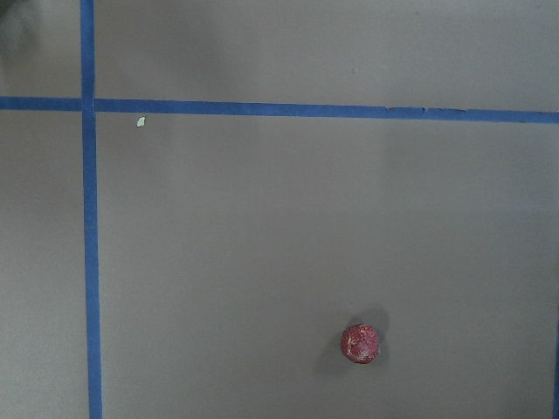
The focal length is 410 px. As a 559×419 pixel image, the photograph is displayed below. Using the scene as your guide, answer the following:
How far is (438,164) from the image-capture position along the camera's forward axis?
338mm

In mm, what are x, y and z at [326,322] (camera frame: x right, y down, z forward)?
(38, 91, 336)

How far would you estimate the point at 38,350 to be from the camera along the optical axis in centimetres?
31.1

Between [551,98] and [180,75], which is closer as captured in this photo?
[180,75]

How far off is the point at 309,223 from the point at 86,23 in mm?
227

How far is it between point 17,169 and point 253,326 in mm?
216

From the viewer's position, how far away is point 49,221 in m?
0.31

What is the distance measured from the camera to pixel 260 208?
0.32 meters

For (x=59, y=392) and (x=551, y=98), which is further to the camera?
(x=551, y=98)

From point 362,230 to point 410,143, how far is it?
8.1 cm

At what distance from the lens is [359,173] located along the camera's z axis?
331 millimetres

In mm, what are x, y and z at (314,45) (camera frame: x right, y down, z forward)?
(27, -131, 321)

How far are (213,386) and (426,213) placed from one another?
0.739ft

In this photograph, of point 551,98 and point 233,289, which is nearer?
point 233,289

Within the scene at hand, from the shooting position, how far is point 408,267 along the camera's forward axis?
341mm

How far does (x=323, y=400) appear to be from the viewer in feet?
1.11

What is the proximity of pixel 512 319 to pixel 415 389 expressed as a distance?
0.346ft

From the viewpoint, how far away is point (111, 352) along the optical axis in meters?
0.32

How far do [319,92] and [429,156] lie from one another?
106mm

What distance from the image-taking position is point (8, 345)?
0.31 meters

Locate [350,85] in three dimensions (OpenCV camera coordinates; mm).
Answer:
(57, -101, 326)
